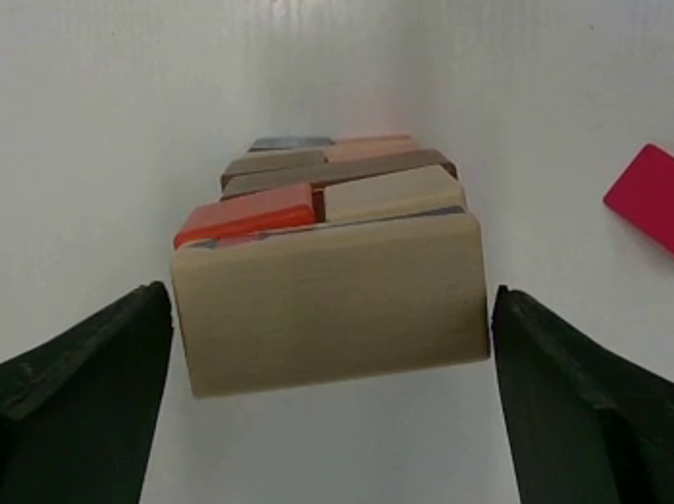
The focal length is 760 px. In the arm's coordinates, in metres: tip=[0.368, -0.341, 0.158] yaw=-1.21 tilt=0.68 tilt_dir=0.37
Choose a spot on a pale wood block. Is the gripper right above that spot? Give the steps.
Pale wood block: pixel (328, 302)
Where the gripper would land: (329, 306)
Error right in the picture ≈ 0.000 m
Error up in the picture ≈ 0.004 m
Picture right, in the arm's axes = (cos(yaw), sin(yaw)) = (cos(-1.21), sin(-1.21)) = (0.353, -0.936)
Picture up, in the arm's axes = (-sin(yaw), cos(yaw)) = (0.936, 0.353)
Move = error right × picture right + error up × picture up = 0.000 × (0.353, -0.936) + 0.004 × (0.936, 0.353) = (0.004, 0.001) m
Target = tip + move = (0.368, -0.341) + (0.004, 0.001) = (0.372, -0.340) m
Distance to move = √(0.004² + 0.001²) = 0.004 m
Lined up (within 0.02 m)? 0.004 < 0.02, so yes
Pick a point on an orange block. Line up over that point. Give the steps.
Orange block: pixel (285, 206)
Where the gripper would land: (329, 306)
Error right in the picture ≈ -0.010 m
Error up in the picture ≈ 0.017 m
Picture right, in the arm's axes = (cos(yaw), sin(yaw)) = (cos(-1.21), sin(-1.21)) = (0.353, -0.936)
Picture up, in the arm's axes = (-sin(yaw), cos(yaw)) = (0.936, 0.353)
Move = error right × picture right + error up × picture up = -0.010 × (0.353, -0.936) + 0.017 × (0.936, 0.353) = (0.012, 0.015) m
Target = tip + move = (0.368, -0.341) + (0.012, 0.015) = (0.380, -0.326) m
Distance to move = √(0.012² + 0.015²) = 0.019 m
Lined up before the move (within 0.02 m)? 0.019 < 0.02, so yes
